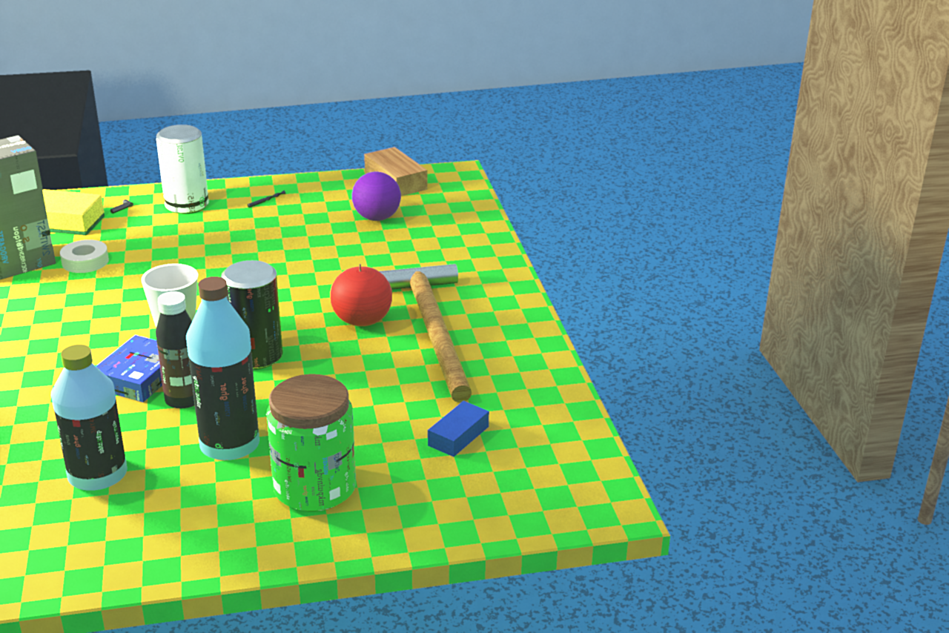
What's the camera depth reading for the hex key at pixel [121, 206]?
Options: 4.2 feet | 6.3 feet | 2.8 feet | 1.9 feet
6.3 feet
what depth is the sponge at pixel [73, 211] at
Options: 8.7 feet | 6.0 feet
6.0 feet
Which one's nearer, the spot at [560, 41] or the spot at [235, 305]?
Options: the spot at [235, 305] | the spot at [560, 41]
the spot at [235, 305]
Is the bottle at pixel [174, 350] more distant from the camera than 7 feet?
Options: No | Yes
No
Tell me how far into the scene the hammer at pixel [435, 319] sits, measured from the camera.
Options: 12.3 feet | 5.3 feet | 8.0 feet
5.3 feet
In terms of depth, which comes first from the camera: the spot at [657, 505] or the spot at [262, 12]?
Options: the spot at [657, 505] | the spot at [262, 12]
the spot at [657, 505]
How far apart, point to point, are the bottle at pixel [174, 350] and the sponge at pixel [73, 211]?
Options: 0.3 feet | 0.5 feet | 0.9 feet | 1.7 feet
1.7 feet
Who's farther from the camera here, the spot at [216, 232] or the spot at [678, 75]?
Options: the spot at [678, 75] | the spot at [216, 232]
the spot at [678, 75]
